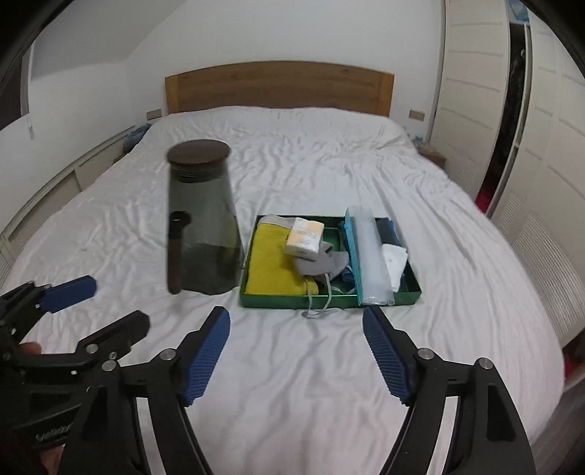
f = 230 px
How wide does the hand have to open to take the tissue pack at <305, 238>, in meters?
about 0.050m
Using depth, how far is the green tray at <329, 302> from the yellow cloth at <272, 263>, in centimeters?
about 11.9cm
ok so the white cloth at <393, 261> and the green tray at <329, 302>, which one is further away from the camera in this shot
the white cloth
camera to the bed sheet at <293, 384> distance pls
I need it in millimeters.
about 240mm
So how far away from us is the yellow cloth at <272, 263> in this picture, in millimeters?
about 374mm
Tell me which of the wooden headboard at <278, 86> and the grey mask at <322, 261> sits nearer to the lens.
the grey mask
